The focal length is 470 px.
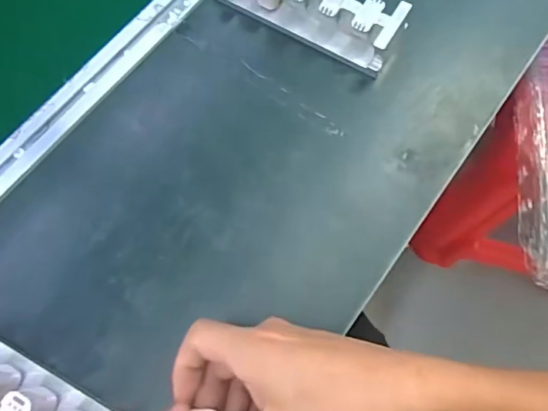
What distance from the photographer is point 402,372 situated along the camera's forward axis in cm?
27.6

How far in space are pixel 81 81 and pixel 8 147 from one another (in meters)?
0.088

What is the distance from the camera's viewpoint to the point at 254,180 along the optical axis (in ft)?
1.316

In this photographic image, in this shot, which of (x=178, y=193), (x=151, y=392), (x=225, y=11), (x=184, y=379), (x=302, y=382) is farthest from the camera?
(x=225, y=11)

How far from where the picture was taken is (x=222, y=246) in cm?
39.6

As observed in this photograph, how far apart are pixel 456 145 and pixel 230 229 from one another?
0.666 ft

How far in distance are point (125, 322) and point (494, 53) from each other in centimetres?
64.7

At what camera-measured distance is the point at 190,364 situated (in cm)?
30.8

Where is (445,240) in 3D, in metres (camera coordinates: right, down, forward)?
(0.375, 0.069, 1.049)

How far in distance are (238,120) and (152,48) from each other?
0.405 feet

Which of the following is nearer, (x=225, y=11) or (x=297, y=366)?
(x=297, y=366)

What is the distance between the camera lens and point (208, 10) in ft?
1.514

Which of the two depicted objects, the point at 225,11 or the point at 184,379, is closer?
the point at 184,379

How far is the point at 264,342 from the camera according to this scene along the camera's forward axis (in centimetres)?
28.9

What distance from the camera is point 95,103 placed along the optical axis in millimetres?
439

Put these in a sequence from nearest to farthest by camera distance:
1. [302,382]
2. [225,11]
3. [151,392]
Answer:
1. [302,382]
2. [151,392]
3. [225,11]

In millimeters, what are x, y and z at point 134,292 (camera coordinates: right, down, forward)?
(-110, 66, 393)

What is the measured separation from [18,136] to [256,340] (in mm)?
304

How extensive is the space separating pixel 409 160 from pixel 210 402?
234 mm

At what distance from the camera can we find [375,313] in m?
1.075

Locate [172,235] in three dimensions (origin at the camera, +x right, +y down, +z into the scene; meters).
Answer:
(-0.083, 0.022, 0.400)

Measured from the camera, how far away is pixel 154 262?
397 mm
